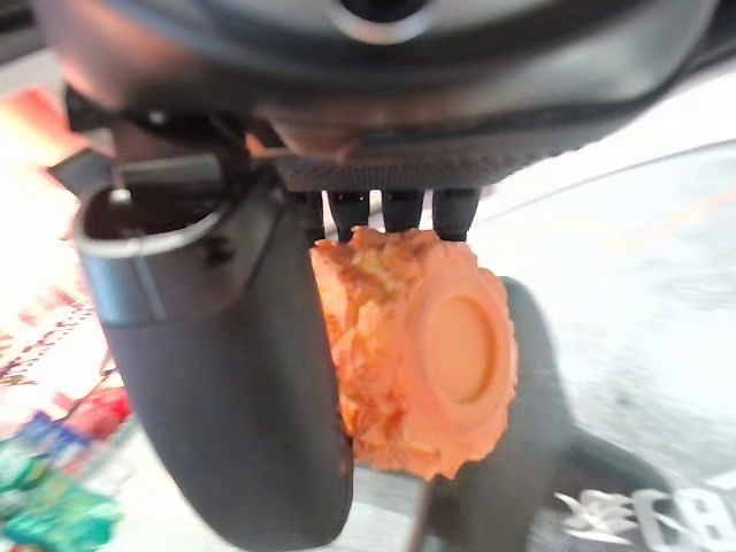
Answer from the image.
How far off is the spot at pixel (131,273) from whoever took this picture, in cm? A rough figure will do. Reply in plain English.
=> Relative to the camera, the spot at pixel (131,273) sits at a depth of 4 centimeters.
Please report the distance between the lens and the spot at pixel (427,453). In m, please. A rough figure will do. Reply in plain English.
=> Looking through the camera, the spot at pixel (427,453) is about 0.09 meters away.
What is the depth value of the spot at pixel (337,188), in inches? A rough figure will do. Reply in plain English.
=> From the lens, the spot at pixel (337,188) is about 3 inches away.
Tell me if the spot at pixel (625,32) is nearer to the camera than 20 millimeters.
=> no
